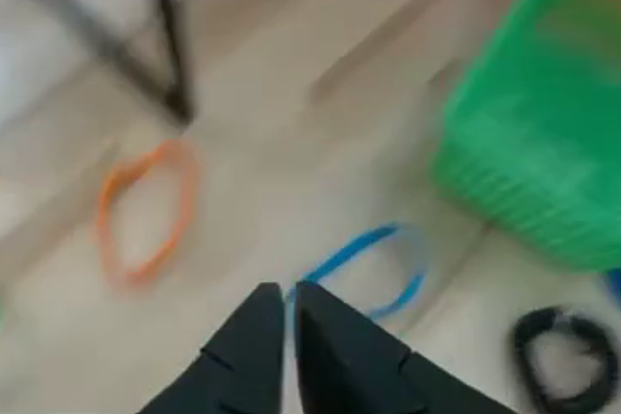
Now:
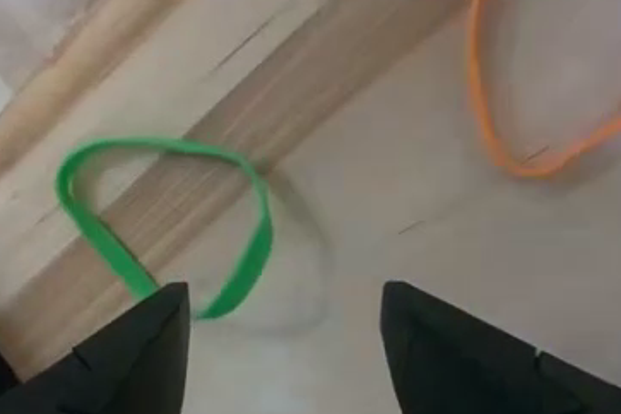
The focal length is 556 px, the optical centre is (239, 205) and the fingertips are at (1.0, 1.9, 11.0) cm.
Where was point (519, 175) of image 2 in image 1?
[126, 277]
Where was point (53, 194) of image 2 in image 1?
out of view
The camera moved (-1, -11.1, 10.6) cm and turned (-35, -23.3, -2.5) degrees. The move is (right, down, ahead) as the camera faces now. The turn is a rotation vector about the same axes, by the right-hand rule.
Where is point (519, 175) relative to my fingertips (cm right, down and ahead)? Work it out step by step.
Match in image 1: (126, 277)
Lens distortion: small
Without the rotation = (126, 277) rotated by (35, 23.3, 2.5) degrees = (368, -92)
Disparity in y = -92 − 175 = -267 px
Pixels from centre = -92 − 205 = -297 px
Depth = (focal length × move down − pixels from centre × move ahead) / disparity = (556 × (-11.1) − (-297) × 10.6) / (-267) = (-6171.6 − (-3148.2)) / (-267) = -3023.4 / (-267) = 11.3 cm
Right of the camera = (x − centre x) × depth / focal length = (519 − 239) × 11.3 / 556 = 5.7 cm
Down from the camera = (y − centre y) × depth / focal length = (175 − 205) × 11.3 / 556 = -0.6 cm
From the fingertips = (right, down, depth) − fingertips = (5.7, -0.6, 11.3) − (1.0, 1.9, 11.0) = (4.7, -2.5, 0.3) cm
If I closed now, would that point be between the fingertips? no
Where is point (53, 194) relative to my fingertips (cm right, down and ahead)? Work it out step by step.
Match in image 1: out of view, so can't triangulate
Depth by eye ≈ 16.3 cm
Right of the camera = (x − centre x) × depth / focal length = (53 − 239) × 16.3 / 556 = -5.5 cm
Down from the camera = (y − centre y) × depth / focal length = (194 − 205) × 16.3 / 556 = -0.3 cm
From the fingertips = (right, down, depth) − fingertips = (-5.5, -0.3, 16.3) − (1.0, 1.9, 11.0) = (-6.5, -2.2, 5.3) cm
If I closed now, would that point be between the fingertips? no
